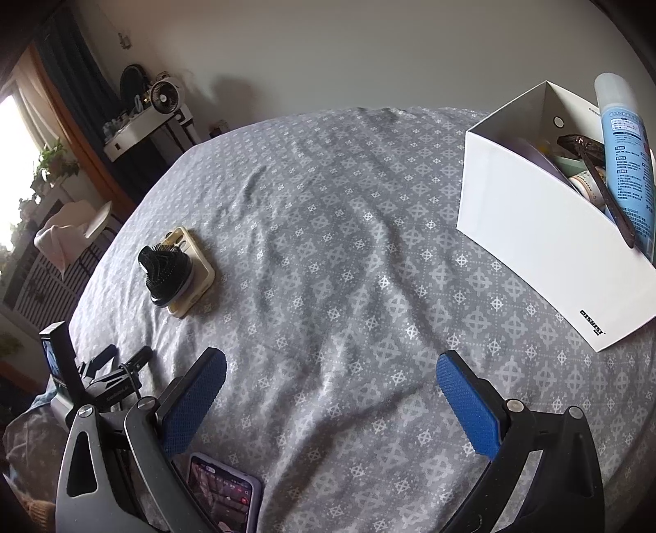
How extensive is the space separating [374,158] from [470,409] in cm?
32.7

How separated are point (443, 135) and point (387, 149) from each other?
0.097 metres

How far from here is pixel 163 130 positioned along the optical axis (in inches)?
43.22

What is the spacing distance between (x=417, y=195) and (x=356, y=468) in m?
0.277

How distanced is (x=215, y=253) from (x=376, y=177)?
229mm

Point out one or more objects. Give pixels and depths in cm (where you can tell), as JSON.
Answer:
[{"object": "cream phone case", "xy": [203, 279], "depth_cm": 26.6}, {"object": "spray bottle", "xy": [625, 148]}, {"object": "bed", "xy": [349, 254], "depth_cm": 24.3}, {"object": "white box", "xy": [533, 230], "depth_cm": 13.3}, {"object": "lit phone", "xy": [224, 496]}]

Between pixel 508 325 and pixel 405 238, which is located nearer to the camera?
pixel 508 325

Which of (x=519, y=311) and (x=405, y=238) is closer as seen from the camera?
(x=519, y=311)

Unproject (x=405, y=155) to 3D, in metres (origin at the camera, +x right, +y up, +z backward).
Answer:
(0.113, 0.172, -0.302)

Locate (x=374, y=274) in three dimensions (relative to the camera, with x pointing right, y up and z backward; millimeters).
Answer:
(46, 4, -225)

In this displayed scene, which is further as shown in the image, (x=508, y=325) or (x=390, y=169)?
(x=390, y=169)

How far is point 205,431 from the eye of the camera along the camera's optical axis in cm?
18.0

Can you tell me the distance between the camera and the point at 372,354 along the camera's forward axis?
7.44 inches

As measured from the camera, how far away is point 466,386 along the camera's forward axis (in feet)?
0.241

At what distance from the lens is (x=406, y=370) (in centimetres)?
17.4

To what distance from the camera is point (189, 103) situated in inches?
36.85

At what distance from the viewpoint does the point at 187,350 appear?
0.226 meters

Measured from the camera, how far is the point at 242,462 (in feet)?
0.525
